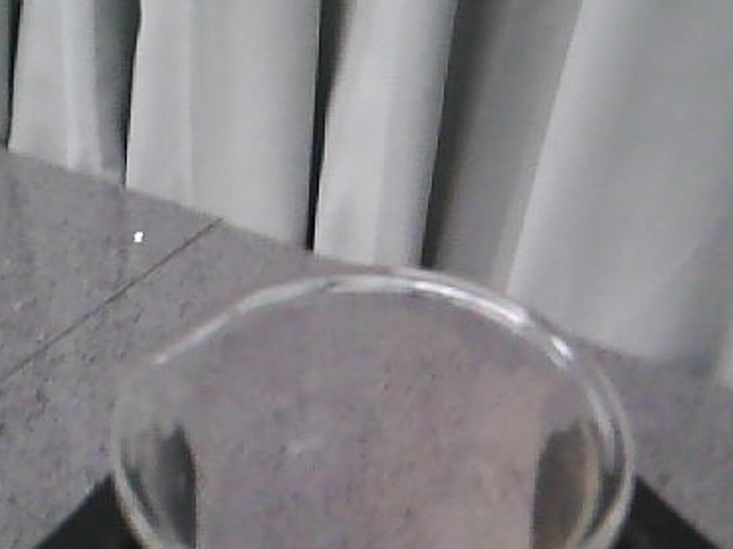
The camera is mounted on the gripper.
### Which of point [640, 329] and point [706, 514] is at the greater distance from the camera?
point [640, 329]

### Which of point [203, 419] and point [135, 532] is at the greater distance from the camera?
point [203, 419]

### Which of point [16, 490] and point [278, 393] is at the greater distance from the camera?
point [16, 490]

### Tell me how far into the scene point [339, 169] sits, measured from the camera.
about 0.518 m

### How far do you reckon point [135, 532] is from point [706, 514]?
about 0.355 m

